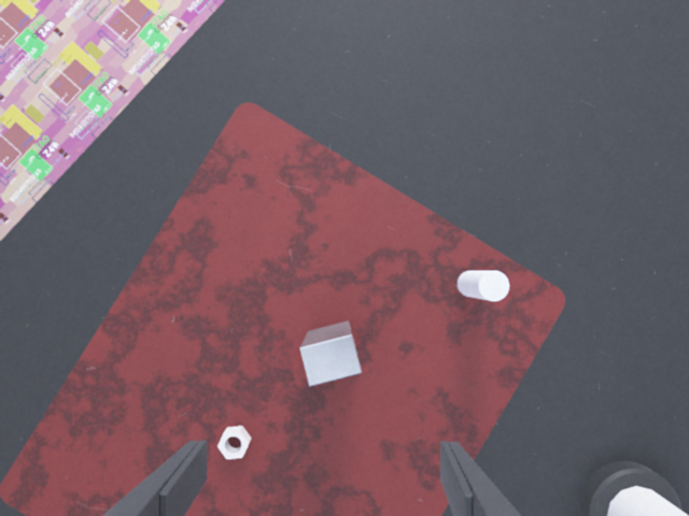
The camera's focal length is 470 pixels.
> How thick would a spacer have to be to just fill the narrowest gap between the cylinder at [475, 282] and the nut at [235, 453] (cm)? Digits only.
25.2
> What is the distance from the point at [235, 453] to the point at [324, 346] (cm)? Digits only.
17.2
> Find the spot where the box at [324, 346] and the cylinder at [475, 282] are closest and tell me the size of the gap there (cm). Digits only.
11.4
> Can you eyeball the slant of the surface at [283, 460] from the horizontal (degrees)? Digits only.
0
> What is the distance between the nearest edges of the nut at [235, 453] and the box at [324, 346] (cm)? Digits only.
9.6
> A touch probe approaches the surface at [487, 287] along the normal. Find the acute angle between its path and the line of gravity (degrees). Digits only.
1
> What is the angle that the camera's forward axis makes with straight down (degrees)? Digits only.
2
